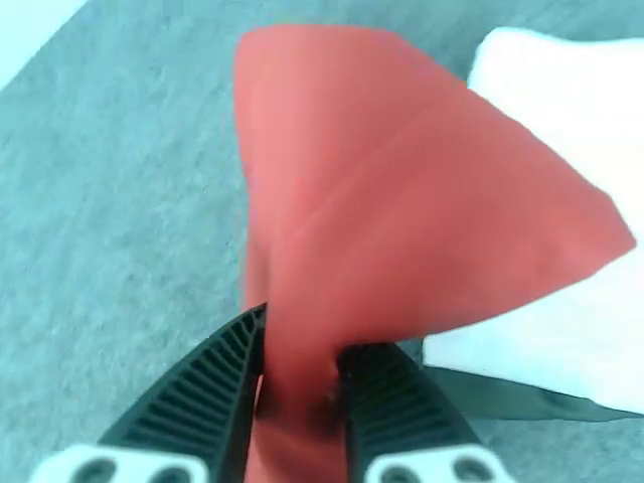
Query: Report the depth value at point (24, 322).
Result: 0.315m
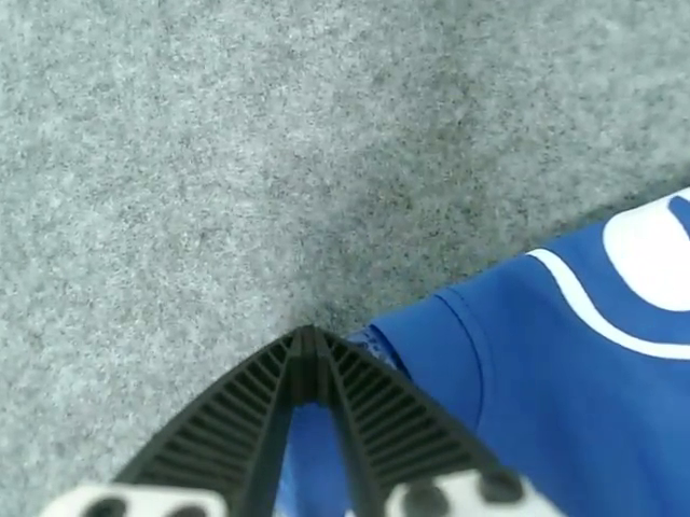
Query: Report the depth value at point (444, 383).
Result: 0.129m
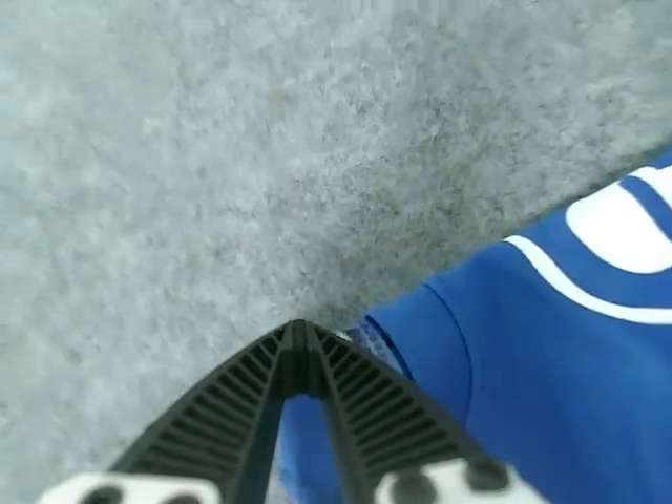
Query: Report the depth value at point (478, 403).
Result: 0.134m
